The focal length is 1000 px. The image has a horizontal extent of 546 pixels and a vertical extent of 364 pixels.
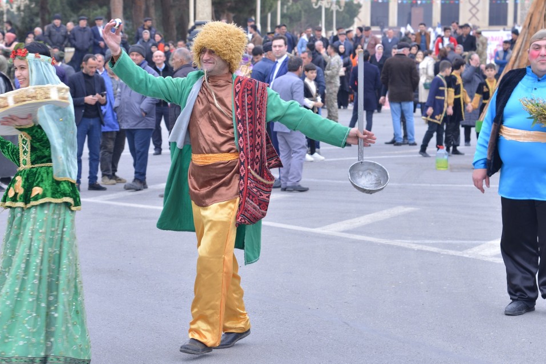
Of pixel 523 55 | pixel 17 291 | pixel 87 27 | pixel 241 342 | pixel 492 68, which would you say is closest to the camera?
pixel 17 291

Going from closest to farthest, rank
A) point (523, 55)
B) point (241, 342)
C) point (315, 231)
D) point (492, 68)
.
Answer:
point (241, 342), point (315, 231), point (523, 55), point (492, 68)

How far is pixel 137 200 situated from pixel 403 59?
7.61m

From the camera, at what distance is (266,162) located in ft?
20.6

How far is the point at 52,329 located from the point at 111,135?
8388 mm

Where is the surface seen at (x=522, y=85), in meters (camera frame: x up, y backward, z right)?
(0.68, -7.04, 1.75)

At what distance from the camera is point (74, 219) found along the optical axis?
5.58 m

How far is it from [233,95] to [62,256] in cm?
148

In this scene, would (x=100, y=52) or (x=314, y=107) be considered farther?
(x=100, y=52)

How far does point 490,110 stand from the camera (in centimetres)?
725

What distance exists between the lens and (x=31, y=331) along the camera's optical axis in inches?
209

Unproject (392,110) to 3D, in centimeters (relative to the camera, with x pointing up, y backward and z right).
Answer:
(131, -1832, 220)

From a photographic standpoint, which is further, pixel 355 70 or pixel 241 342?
pixel 355 70

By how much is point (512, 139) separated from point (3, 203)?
354 centimetres

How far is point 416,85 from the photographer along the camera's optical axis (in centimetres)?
1851

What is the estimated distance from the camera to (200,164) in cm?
614

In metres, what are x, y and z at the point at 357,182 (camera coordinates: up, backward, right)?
(0.00, -6.23, 0.52)

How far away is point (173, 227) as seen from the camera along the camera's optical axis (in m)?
6.38

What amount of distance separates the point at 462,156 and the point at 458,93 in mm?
1086

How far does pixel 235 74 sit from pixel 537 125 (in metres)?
2.19

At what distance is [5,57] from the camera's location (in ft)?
40.4

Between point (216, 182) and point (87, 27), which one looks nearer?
point (216, 182)

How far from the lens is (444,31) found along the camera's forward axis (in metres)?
32.5
